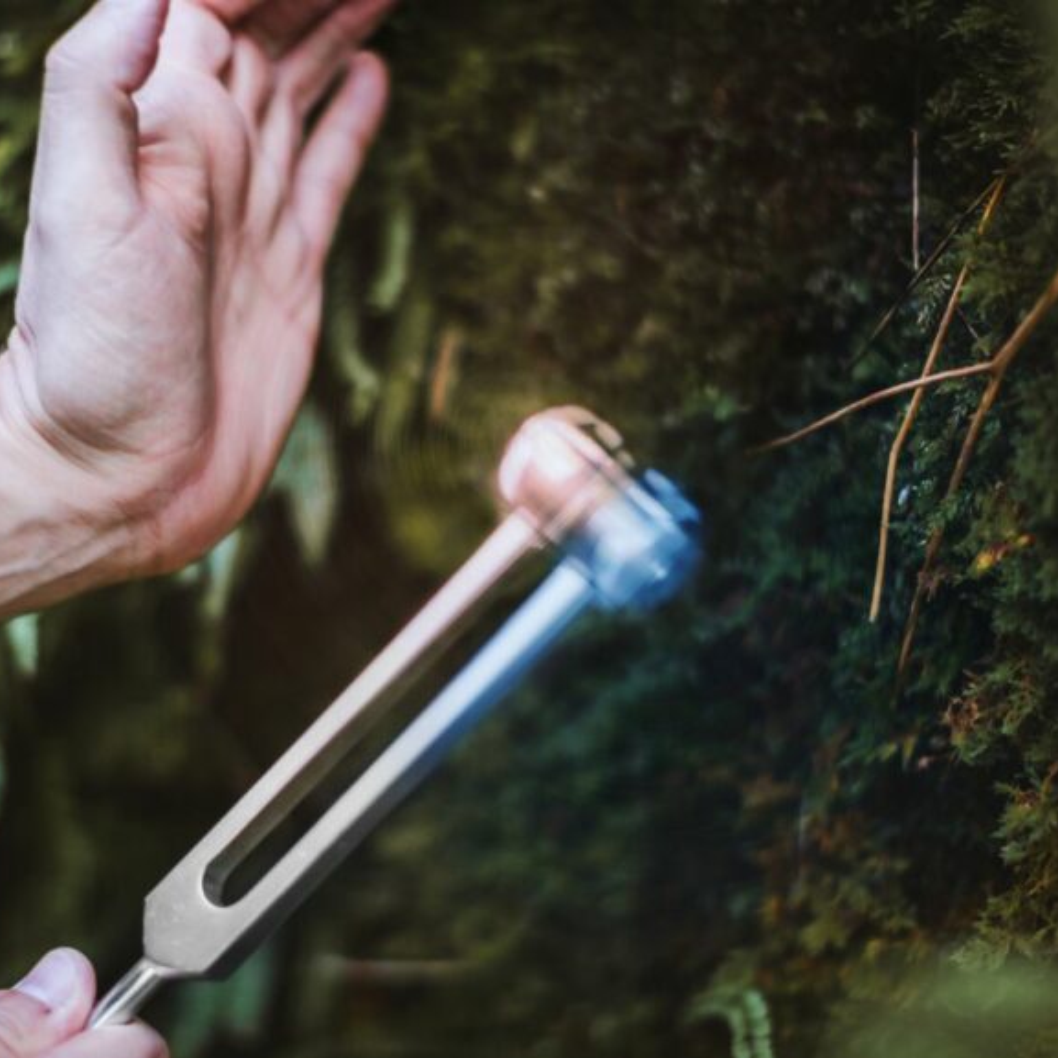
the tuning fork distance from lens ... 14.0 inches
